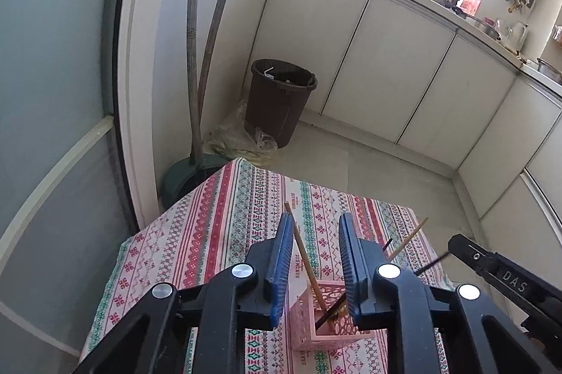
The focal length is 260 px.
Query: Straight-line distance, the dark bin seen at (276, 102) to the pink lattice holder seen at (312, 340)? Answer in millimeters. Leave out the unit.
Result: 786
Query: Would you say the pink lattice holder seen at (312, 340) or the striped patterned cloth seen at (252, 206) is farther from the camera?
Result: striped patterned cloth
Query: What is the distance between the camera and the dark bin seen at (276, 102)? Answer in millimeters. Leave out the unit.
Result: 898
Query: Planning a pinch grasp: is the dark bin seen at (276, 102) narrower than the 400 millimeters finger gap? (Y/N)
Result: Y.
